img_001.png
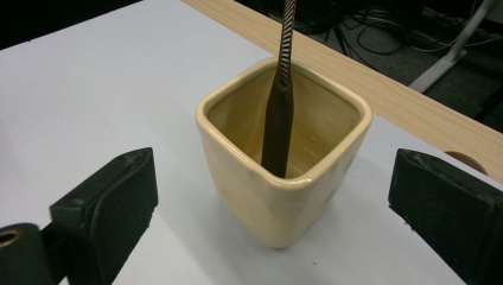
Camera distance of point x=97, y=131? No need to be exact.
285 mm.

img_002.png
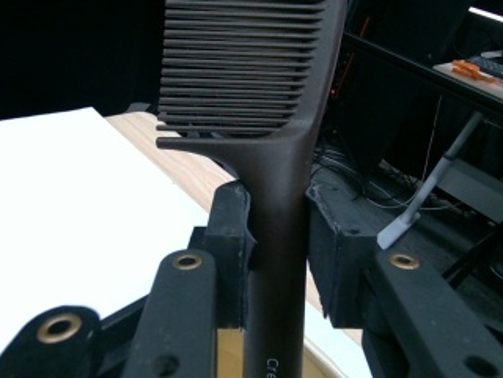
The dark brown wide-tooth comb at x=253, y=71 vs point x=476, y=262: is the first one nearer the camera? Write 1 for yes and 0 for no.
1

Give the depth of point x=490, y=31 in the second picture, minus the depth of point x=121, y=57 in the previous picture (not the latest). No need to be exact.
926 mm.

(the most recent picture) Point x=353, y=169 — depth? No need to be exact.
1865 mm.

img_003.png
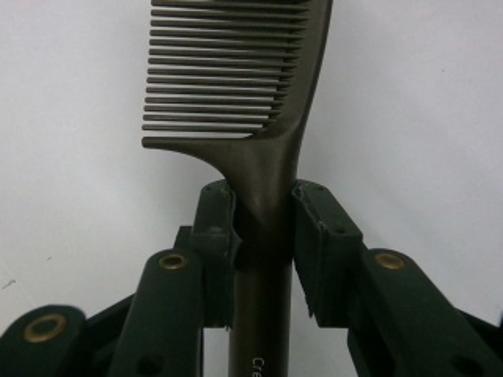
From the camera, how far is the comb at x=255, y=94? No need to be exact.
76 mm.

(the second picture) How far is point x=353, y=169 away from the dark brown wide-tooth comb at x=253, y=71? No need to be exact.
1868 mm.

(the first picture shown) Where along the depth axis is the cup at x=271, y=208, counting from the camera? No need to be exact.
139 mm.

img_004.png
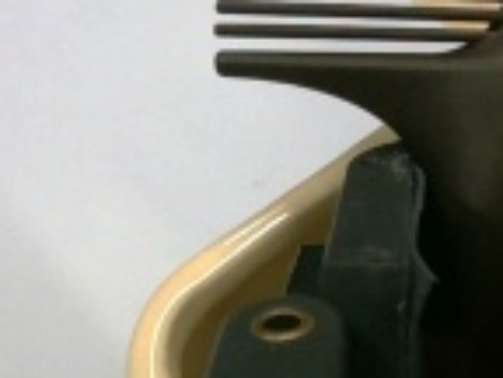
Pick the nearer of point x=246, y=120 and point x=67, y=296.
Point x=67, y=296.

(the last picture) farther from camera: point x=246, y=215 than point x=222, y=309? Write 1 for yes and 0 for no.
1

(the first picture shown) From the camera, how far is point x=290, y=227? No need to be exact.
160 mm.

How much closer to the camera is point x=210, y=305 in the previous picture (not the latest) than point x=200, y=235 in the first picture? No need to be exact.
143 mm.

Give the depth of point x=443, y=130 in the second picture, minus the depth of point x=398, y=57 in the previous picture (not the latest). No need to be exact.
1345 mm.

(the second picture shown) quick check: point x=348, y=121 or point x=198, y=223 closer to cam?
Point x=198, y=223.

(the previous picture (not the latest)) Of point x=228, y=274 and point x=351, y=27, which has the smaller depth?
Point x=228, y=274.

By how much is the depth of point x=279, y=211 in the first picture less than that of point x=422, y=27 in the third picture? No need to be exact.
30 mm.

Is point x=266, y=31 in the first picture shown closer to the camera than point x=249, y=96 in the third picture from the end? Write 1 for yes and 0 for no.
0

